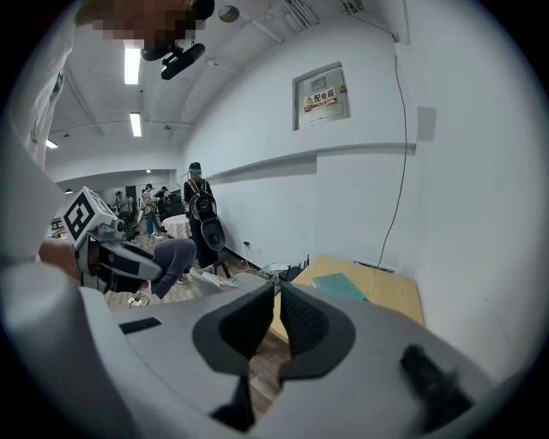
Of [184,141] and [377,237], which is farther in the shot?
[184,141]

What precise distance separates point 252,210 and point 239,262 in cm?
108.5

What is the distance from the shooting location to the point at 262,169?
4.906 feet

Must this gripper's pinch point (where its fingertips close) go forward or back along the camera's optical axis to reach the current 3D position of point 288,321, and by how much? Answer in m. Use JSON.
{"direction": "back", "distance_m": 0.024}

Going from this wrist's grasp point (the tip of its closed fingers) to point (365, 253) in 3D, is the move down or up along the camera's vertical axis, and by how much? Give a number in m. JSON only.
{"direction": "down", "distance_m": 0.192}

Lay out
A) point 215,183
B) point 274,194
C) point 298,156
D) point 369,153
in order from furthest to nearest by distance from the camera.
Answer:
point 215,183, point 274,194, point 298,156, point 369,153

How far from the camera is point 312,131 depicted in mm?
853

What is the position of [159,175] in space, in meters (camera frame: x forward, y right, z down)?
(3.605, -4.159, -1.563)

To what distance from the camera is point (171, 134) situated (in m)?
2.896

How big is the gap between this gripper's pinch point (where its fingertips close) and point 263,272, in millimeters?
1334

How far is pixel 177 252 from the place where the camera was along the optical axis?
0.162 metres

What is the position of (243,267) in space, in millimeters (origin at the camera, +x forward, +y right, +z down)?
(2080, -553, 817)

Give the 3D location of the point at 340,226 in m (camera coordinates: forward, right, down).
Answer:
(0.898, 0.480, 0.059)

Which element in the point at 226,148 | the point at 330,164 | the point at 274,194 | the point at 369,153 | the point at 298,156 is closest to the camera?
the point at 369,153

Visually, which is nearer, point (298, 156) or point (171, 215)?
point (298, 156)

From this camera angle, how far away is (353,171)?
0.770 m

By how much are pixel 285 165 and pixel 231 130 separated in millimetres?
1058

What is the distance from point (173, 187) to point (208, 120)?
131.36 inches

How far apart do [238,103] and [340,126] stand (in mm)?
1537

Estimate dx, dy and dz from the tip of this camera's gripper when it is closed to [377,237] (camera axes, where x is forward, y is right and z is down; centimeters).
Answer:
(62.6, 68.0, 7.5)

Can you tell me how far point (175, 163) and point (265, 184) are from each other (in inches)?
168.16

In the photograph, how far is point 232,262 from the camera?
222.2 cm

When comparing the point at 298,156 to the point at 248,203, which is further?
the point at 248,203

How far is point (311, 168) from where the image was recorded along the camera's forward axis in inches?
42.58

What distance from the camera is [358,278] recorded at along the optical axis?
584mm

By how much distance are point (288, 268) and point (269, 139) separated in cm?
131.3

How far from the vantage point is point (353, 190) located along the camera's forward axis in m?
0.795
